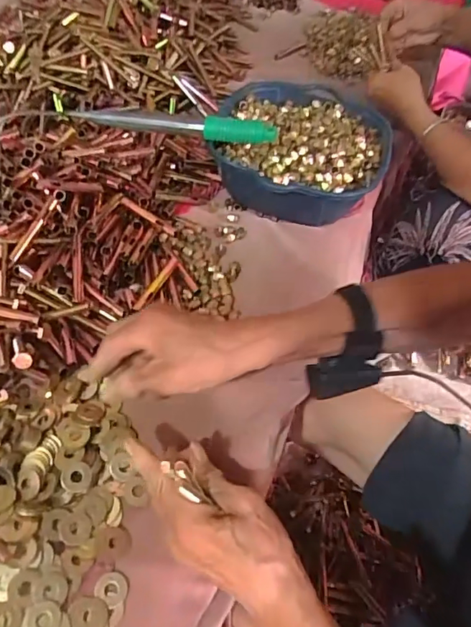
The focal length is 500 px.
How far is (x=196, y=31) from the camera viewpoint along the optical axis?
2.892 ft

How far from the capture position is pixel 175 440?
1.508ft

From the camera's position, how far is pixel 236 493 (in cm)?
38.4

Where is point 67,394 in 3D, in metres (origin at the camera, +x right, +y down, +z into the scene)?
(-0.164, 0.079, 0.487)

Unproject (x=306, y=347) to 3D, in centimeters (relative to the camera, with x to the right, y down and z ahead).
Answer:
(6.1, 2.9, 42.4)

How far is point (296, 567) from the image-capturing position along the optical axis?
36.1cm

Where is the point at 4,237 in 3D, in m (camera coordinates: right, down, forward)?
(-0.251, -0.083, 0.544)

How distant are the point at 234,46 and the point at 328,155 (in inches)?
17.86

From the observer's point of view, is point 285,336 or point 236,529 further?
point 285,336

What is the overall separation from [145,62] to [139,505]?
0.668m

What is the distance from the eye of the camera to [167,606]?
386 mm

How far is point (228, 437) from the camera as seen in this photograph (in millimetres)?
466

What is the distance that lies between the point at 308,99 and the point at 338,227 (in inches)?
7.95

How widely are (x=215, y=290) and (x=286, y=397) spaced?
5.97 inches

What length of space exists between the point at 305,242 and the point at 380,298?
215 millimetres

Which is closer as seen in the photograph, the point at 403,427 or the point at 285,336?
the point at 285,336

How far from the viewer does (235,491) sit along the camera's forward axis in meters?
0.385

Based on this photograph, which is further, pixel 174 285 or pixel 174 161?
pixel 174 161

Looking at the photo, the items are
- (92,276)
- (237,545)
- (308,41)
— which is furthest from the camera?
(308,41)

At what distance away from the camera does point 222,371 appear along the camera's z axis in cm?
41.1

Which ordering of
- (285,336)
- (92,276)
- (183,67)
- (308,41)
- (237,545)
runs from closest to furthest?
(237,545) → (285,336) → (92,276) → (183,67) → (308,41)

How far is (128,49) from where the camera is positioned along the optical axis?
2.554 feet

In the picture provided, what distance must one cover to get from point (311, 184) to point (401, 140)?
0.299 meters
